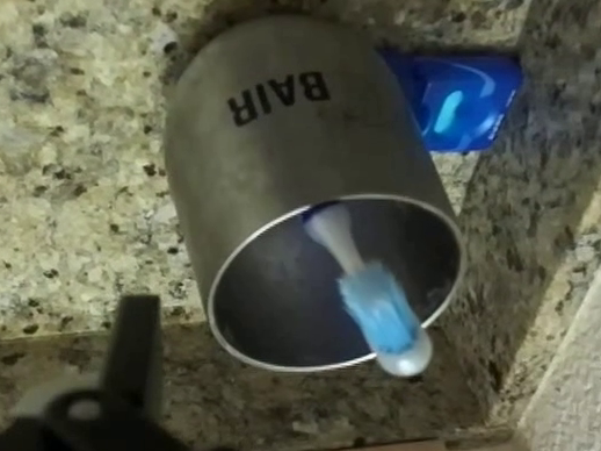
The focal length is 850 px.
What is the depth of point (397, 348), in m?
0.155
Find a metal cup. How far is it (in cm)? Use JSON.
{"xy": [296, 115], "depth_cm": 24.4}
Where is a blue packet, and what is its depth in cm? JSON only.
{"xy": [464, 102], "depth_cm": 32.2}
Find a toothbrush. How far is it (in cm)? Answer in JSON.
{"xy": [374, 307], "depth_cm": 15.8}
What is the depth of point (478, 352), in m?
0.386
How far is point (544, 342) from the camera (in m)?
0.345
